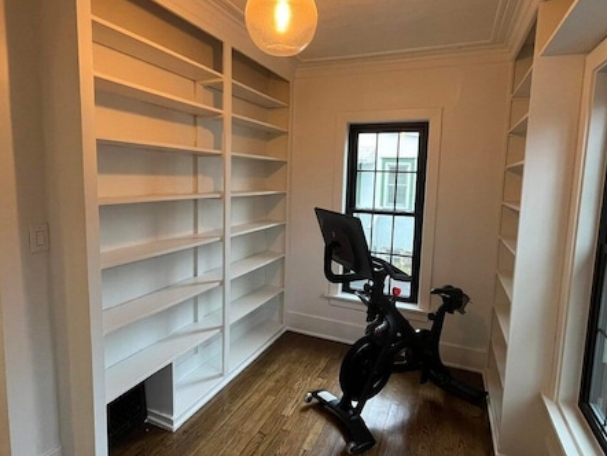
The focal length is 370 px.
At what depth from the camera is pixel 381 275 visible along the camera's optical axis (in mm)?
2310

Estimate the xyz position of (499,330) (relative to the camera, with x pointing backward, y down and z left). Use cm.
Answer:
(-286, 78, -151)

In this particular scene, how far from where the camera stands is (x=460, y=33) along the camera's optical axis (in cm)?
263

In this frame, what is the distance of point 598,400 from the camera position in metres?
1.81

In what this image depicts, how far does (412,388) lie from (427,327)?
2.06 ft

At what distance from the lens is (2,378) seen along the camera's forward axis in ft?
5.47

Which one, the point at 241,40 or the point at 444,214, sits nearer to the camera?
the point at 241,40

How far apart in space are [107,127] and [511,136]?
2.85 metres

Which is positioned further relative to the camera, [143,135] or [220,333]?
[220,333]

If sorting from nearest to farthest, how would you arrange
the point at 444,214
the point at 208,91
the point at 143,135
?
1. the point at 143,135
2. the point at 208,91
3. the point at 444,214

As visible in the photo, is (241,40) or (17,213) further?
(241,40)

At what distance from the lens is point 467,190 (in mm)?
3061

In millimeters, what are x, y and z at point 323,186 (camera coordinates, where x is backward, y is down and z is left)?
(-3496, -403, -193)

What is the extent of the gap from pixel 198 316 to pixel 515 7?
2972 millimetres

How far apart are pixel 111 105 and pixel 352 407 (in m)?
2.38

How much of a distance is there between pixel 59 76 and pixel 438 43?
2.57 metres

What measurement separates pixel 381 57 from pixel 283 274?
7.19ft

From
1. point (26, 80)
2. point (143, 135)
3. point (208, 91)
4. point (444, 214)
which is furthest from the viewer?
point (444, 214)

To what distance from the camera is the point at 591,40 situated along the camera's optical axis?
164 centimetres

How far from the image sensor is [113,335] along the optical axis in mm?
2195

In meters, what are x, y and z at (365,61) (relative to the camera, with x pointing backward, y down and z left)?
(-3.19, -1.47, -0.55)

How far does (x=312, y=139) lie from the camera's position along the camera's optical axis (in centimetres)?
349

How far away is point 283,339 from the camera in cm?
364
